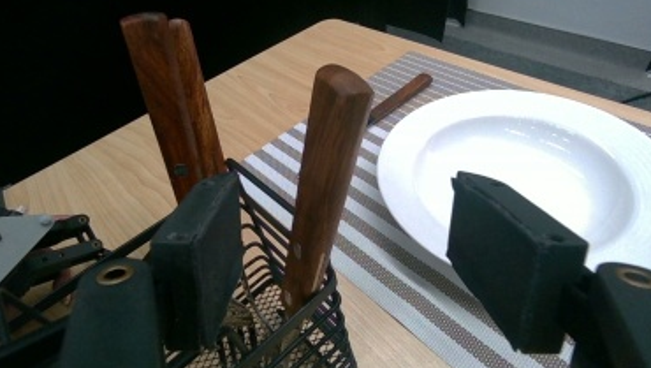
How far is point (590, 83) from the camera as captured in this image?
145.0 cm

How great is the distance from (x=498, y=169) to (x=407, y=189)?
0.09 meters

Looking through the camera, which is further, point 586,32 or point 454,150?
point 586,32

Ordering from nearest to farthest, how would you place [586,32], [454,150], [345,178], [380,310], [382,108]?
[345,178] < [380,310] < [454,150] < [382,108] < [586,32]

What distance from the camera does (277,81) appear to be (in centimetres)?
50.7

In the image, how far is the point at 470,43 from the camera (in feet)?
5.85

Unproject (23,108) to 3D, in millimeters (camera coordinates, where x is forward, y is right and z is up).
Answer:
(913, -748, 188)

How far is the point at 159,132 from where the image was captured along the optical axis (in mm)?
155

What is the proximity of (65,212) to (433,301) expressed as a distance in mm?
360

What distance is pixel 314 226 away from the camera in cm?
11.4

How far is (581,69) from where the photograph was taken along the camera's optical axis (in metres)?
1.52

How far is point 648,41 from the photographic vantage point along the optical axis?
55.47 inches

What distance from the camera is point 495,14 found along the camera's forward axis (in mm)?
1771

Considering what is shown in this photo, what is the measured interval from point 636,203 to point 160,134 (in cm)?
31.0

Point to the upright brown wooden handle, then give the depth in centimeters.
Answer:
(324,178), 10.3 centimeters

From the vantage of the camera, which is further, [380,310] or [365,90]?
[380,310]

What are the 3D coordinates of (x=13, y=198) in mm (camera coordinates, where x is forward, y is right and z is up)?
(407, -344, -16)

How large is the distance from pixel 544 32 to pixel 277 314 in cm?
183.9
